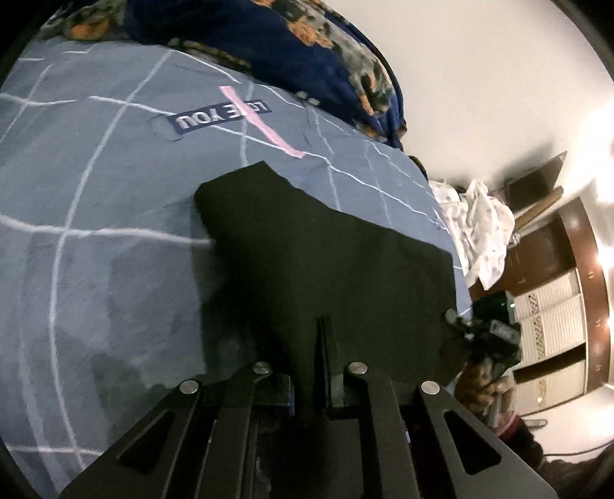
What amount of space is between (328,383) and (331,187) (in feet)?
0.782

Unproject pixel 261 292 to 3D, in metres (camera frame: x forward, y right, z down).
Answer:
(0.128, -0.025, 0.018)

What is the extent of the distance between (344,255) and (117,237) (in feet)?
0.544

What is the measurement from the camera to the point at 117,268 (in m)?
0.100

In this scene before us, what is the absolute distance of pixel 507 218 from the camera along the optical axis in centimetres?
96.7

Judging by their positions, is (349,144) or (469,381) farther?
(349,144)

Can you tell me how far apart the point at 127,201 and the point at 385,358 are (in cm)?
23.0

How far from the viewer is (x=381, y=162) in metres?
0.440

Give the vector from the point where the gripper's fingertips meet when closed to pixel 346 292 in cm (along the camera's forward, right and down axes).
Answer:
(4.7, 3.0, -1.0)

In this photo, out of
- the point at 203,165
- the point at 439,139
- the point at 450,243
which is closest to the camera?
the point at 203,165

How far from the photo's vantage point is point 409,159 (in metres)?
0.678

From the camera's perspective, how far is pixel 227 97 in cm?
21.0

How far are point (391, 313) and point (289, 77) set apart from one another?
0.346 metres

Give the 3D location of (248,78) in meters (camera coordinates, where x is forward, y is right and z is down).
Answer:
(0.251, -0.082, -0.253)

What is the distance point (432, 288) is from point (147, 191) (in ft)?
0.996

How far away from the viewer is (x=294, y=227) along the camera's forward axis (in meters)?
0.162

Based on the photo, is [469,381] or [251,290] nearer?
[251,290]

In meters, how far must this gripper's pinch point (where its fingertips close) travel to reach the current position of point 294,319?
0.015

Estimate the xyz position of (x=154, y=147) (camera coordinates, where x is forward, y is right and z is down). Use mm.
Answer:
(138, -117, -86)

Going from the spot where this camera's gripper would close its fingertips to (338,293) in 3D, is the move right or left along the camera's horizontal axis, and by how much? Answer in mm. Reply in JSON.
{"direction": "right", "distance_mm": 23}

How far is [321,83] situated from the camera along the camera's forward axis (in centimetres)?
29.8

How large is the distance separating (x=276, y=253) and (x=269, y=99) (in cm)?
24.8

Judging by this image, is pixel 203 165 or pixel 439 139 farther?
pixel 439 139

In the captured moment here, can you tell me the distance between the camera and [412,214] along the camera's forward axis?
1.486ft

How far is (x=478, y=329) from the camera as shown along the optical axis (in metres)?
0.239

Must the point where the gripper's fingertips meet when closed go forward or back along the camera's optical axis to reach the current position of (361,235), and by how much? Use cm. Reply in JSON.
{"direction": "forward", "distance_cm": 9.1}

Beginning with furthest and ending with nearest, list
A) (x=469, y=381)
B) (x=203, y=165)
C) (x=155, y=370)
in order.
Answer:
1. (x=469, y=381)
2. (x=203, y=165)
3. (x=155, y=370)
